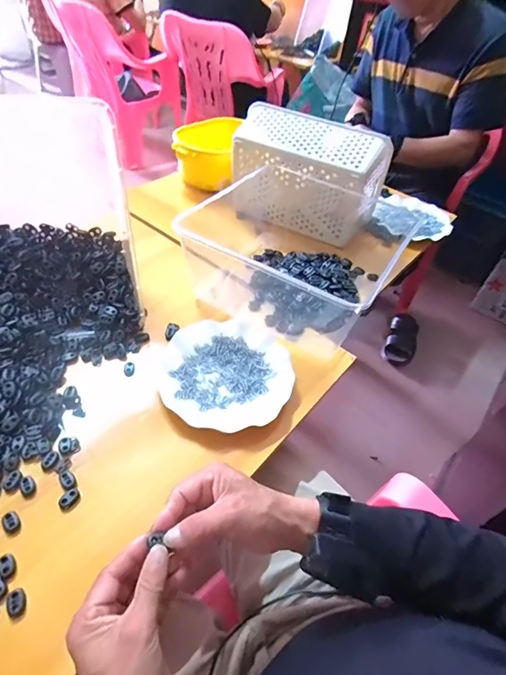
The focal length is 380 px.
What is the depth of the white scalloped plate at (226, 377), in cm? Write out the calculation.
Opposite edges: (159, 377), (295, 377)
Real size ≈ 19.1 cm
Apparent size = 295 − 159 = 136 px
Distance from the camera = focal length × real size / apparent size = 380 × 19.1 / 136 = 53.4 cm
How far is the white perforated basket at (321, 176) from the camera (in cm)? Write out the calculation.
Opposite edges: (232, 144), (380, 193)
Real size ≈ 31.6 cm
Apparent size = √((380 − 232)² + (193 − 144)²) = 156 px
Distance from the camera = focal length × real size / apparent size = 380 × 31.6 / 156 = 77.0 cm
